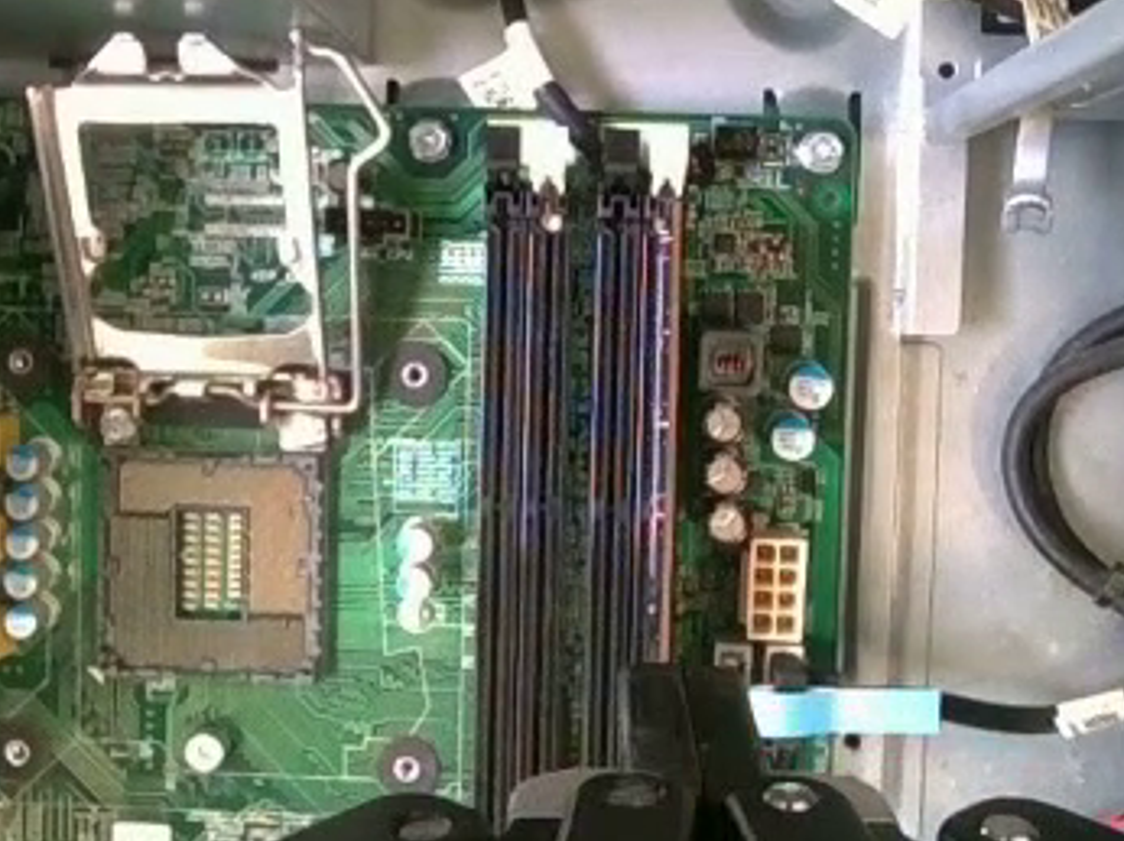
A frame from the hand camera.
**Question:** To slide the CPU socket seen at column 216, row 534 toward the centre of the photo, which side of it should you push on, left or right?
**Answer:** left

**Question:** Which of the image's two halves, right or left, should you print if you want the CPU socket seen at column 216, row 534 out of the print?
**Answer:** right

